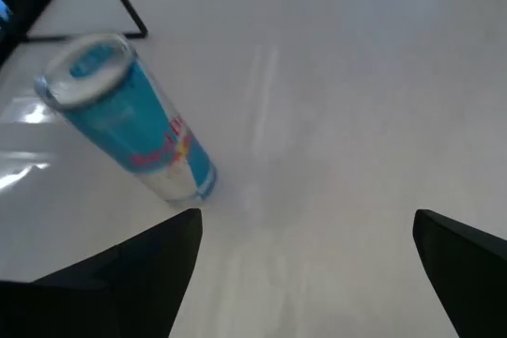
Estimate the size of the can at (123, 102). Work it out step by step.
Actual size ~ 13.8 cm
Edges: (61, 51), (215, 178)
Size in pixels = sqrt((215 - 61)**2 + (178 - 51)**2) = 200 px
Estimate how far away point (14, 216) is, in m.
0.284
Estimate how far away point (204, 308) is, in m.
0.217
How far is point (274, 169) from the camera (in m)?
0.260
